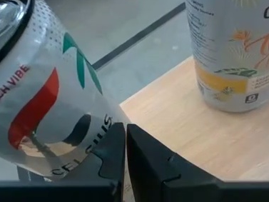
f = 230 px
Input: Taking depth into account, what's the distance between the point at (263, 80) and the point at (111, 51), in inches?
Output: 62.6 in.
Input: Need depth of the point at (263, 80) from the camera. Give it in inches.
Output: 5.9 in.
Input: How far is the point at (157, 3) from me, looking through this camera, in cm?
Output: 179.2 cm.
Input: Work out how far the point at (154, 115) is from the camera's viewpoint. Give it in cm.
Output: 20.8 cm.
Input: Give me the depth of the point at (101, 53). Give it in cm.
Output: 170.6 cm.
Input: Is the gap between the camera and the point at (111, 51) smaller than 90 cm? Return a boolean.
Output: False
